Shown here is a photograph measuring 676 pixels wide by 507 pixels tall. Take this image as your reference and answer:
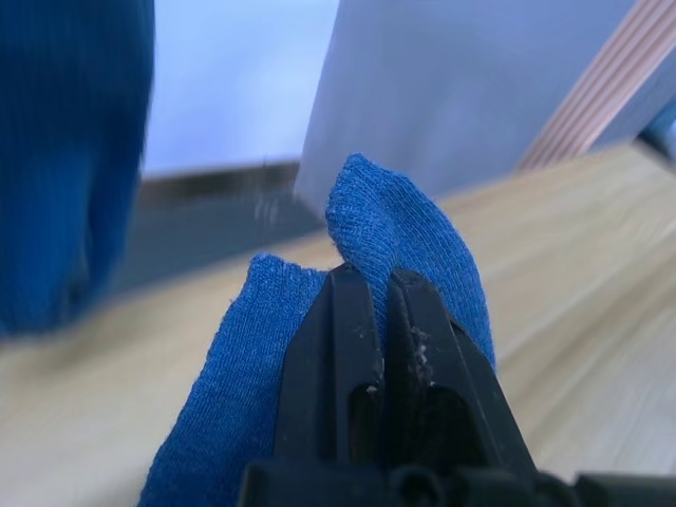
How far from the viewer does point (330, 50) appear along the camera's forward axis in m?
0.904

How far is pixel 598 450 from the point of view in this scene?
0.176 m

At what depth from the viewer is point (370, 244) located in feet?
0.339

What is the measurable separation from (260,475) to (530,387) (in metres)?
0.172

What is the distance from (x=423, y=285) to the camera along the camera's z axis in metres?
0.090

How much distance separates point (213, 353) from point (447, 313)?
52 millimetres

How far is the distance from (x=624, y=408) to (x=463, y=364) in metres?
0.182

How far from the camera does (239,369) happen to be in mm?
90

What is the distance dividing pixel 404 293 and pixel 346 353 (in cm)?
2.4

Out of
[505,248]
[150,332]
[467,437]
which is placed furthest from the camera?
[505,248]

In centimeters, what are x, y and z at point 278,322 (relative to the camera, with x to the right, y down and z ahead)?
(-1.4, 1.6, 9.8)

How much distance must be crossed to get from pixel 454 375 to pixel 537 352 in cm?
16.1

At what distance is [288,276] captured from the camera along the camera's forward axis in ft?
0.348

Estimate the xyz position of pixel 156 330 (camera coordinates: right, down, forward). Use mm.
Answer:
(-68, 28, 153)

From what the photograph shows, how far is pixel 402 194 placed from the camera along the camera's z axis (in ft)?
0.391

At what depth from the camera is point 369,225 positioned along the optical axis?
0.108m

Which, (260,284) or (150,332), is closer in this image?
(260,284)

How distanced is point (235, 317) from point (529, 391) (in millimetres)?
149

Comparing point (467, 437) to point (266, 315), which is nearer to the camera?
point (467, 437)

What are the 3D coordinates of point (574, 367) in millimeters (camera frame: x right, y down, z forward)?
(116, 56, 203)

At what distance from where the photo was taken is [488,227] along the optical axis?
26.2 cm

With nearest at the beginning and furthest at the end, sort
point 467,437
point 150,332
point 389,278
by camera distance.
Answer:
point 467,437 → point 389,278 → point 150,332

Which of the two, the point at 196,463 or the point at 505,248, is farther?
the point at 505,248
